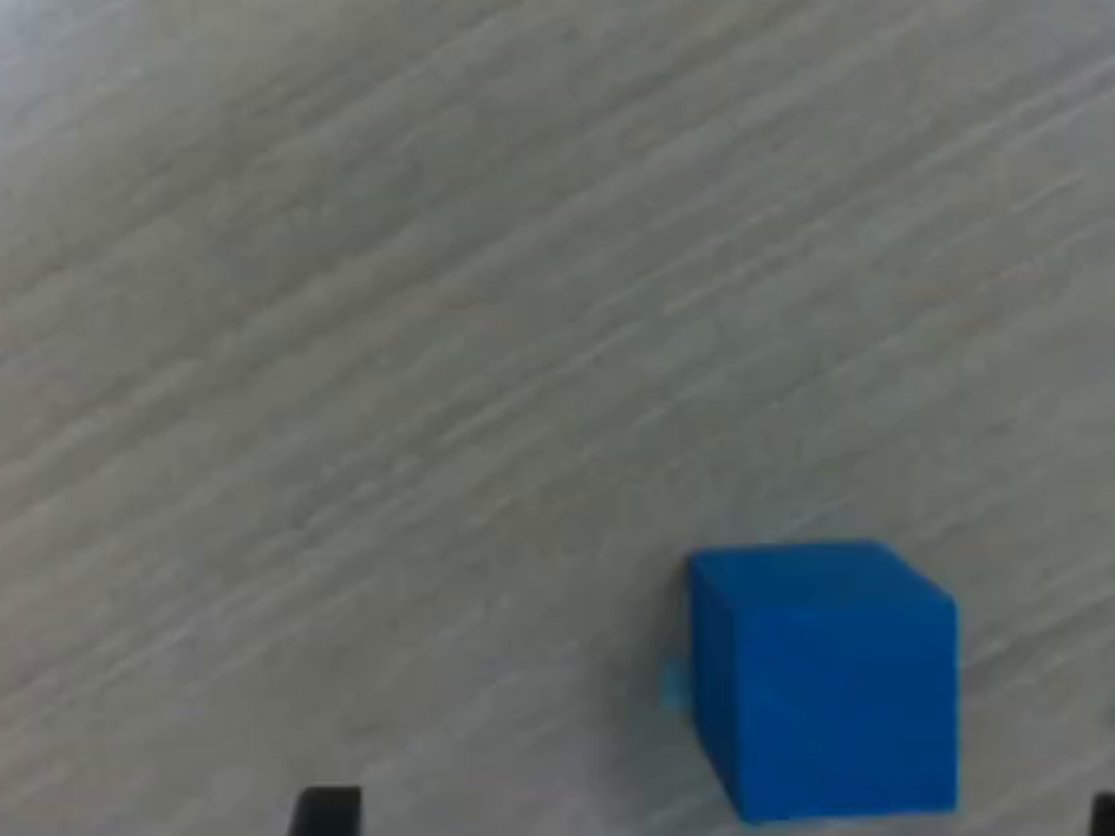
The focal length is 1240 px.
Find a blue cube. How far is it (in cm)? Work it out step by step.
Location: (823, 655)
Opposite edges: (820, 543), (831, 815)
Span in pixels = √((831 − 820)² + (815 − 543)²) = 272 px
Real span ≈ 3.4 cm
Distance from the camera = focal length × real span / span in pixels = 1240 × 3.4 / 272 = 15.5 cm
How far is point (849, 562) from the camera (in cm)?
15.7
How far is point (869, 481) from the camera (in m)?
0.165
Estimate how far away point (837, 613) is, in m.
0.141
